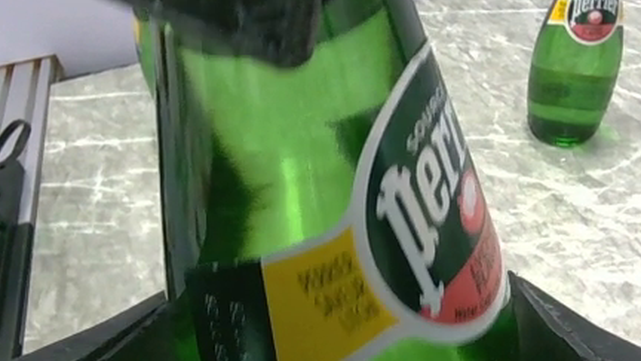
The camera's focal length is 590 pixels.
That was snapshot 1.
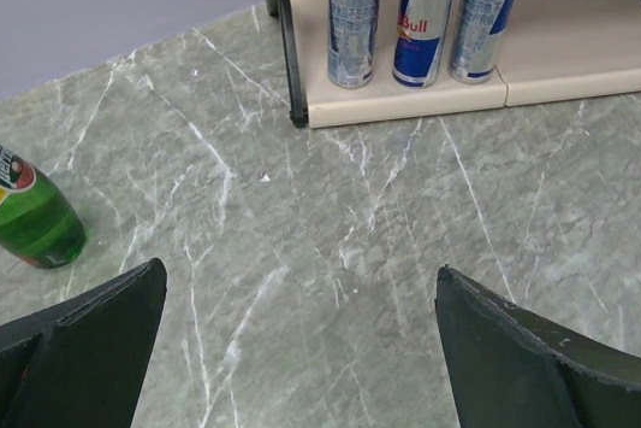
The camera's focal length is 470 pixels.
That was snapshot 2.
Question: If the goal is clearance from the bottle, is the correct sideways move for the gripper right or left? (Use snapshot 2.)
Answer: right

